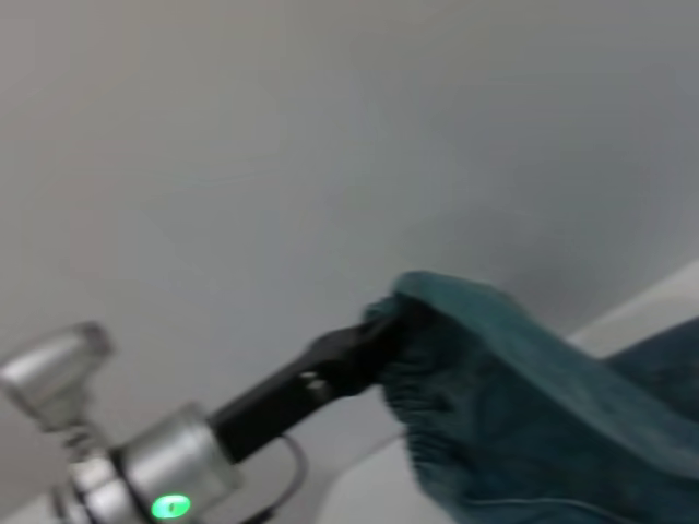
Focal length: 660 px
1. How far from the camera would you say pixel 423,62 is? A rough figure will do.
16 inches from the camera.
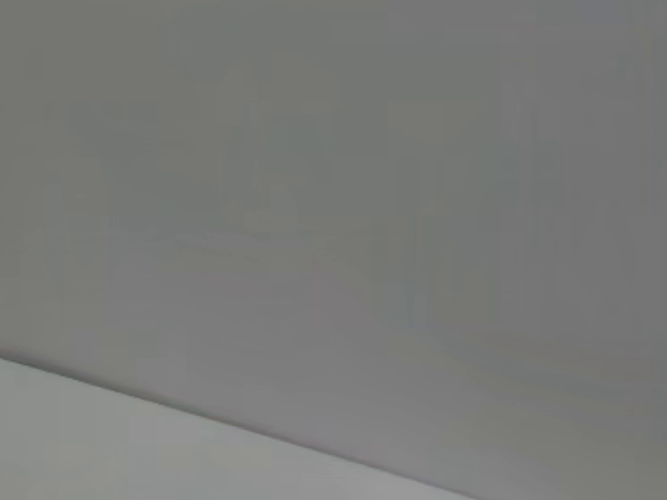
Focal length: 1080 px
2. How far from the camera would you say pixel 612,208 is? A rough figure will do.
13 inches from the camera.
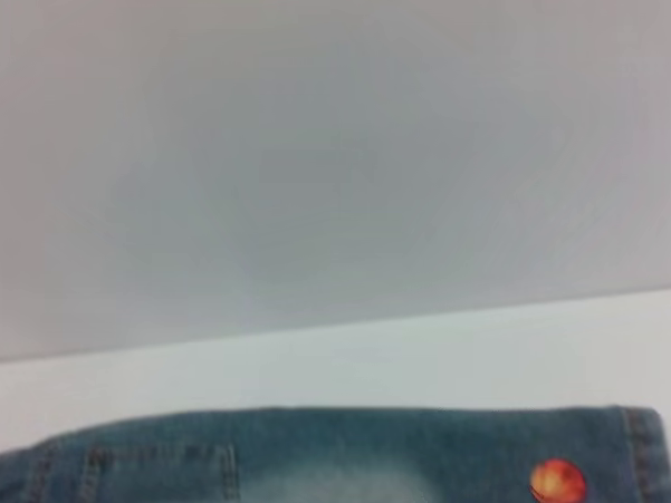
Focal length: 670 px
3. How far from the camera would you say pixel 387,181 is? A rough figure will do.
17 inches from the camera.
